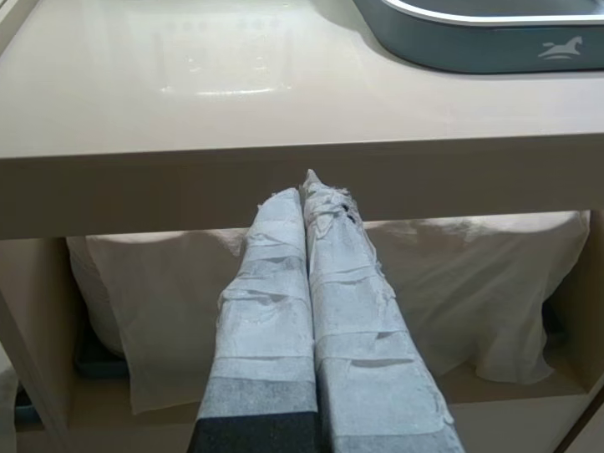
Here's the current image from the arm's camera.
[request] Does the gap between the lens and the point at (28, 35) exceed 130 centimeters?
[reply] no
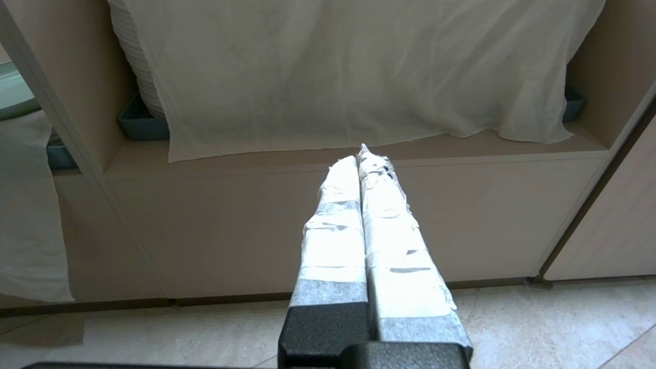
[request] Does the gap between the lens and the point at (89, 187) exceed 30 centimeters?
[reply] yes
